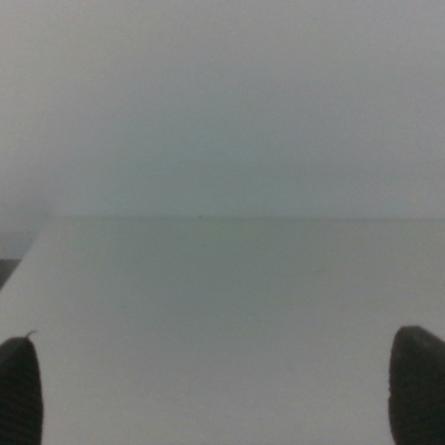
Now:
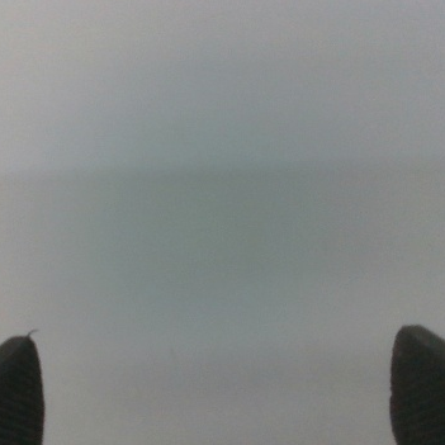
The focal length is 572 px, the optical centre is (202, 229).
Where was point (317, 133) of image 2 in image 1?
[428, 167]
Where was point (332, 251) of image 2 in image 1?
out of view
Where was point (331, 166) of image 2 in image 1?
[441, 201]
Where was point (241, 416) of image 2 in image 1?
[355, 422]
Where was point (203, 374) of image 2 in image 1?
[316, 381]
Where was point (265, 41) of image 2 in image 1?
[378, 76]
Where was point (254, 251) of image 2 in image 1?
[363, 275]
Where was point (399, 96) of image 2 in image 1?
out of view
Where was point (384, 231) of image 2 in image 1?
out of view
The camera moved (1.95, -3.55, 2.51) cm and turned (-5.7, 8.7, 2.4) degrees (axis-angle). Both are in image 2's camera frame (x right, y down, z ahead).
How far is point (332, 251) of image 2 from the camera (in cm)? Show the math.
In image 1: out of view, so can't triangulate
Depth ≈ 52.3 cm
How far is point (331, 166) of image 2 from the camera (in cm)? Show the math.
In image 1: (441, 201)
Lens distortion: small
Without the rotation = (441, 201) rotated by (5.7, -8.7, -2.4) degrees = (344, 138)
Disparity in y = 138 − 166 = -28 px
Pixels from centre = 138 − 229 = -91 px
Depth = (focal length × move down − pixels from centre × move ahead) / disparity = (572 × (-3.55) − (-91) × 2.51) / (-28) = (-2030.6 − (-228.41)) / (-28) = -1802.19 / (-28) = 64.4 cm
